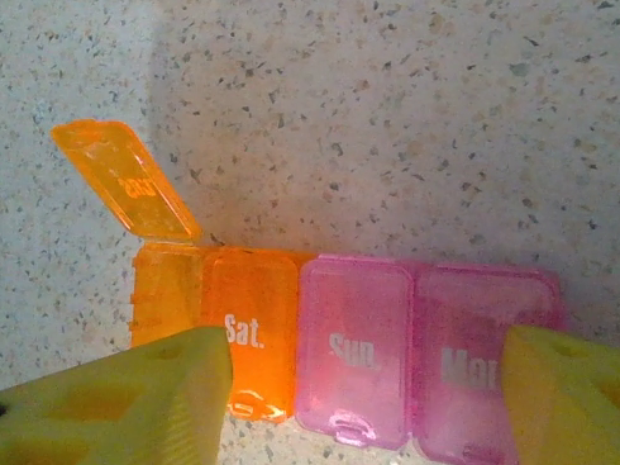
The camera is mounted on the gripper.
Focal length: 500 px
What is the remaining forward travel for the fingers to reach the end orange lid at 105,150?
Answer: 4.2 centimetres in the pointing direction.
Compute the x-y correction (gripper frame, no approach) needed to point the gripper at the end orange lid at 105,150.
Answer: To line the gripper up with the end orange lid at 105,150 in its own frame, it should move 6.4 centimetres to the left and 2.2 centimetres up.
